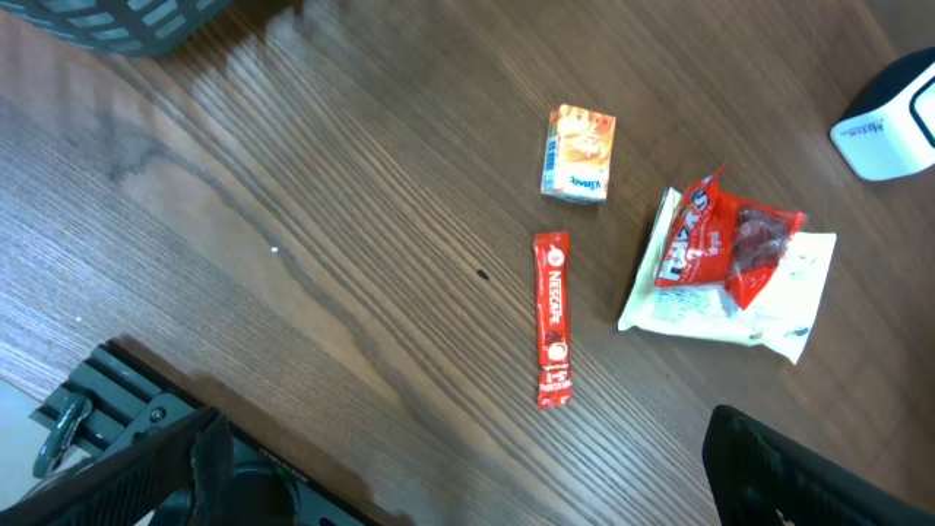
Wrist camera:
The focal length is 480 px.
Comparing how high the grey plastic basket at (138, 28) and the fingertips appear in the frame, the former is higher.
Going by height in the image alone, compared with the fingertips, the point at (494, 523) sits lower.
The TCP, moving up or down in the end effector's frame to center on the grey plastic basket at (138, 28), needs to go 75 millimetres up.
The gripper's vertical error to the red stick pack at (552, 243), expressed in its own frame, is 93 millimetres down.
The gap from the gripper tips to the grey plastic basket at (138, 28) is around 308 millimetres.
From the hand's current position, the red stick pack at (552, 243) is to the right.
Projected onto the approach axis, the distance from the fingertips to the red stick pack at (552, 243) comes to 308 millimetres.
